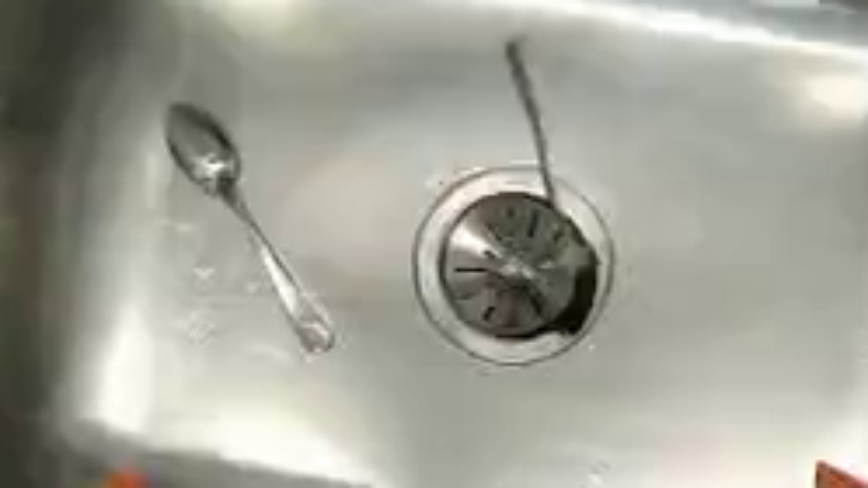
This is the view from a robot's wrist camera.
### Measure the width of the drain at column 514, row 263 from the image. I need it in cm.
Close to 11.1 centimetres.

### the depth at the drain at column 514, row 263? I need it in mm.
The drain at column 514, row 263 sits about 482 millimetres away.

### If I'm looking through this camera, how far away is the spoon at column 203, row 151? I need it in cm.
The spoon at column 203, row 151 sits about 47.1 centimetres away.

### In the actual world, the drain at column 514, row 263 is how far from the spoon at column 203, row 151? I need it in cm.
It's about 18.7 centimetres.

